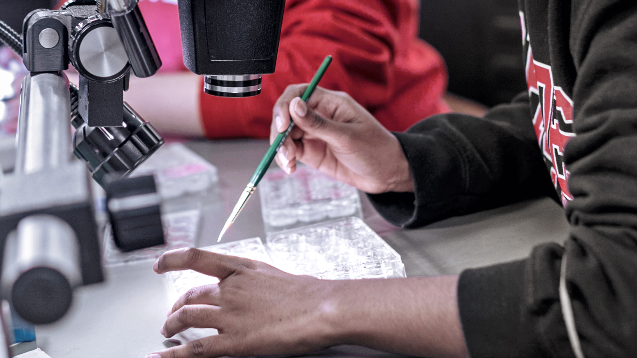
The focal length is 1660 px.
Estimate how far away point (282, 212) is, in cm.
137.2
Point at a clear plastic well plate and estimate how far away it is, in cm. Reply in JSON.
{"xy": [336, 251], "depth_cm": 129.8}
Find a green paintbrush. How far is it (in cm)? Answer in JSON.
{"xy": [273, 150], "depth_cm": 130.4}
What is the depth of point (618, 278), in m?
1.052
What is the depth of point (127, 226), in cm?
96.5
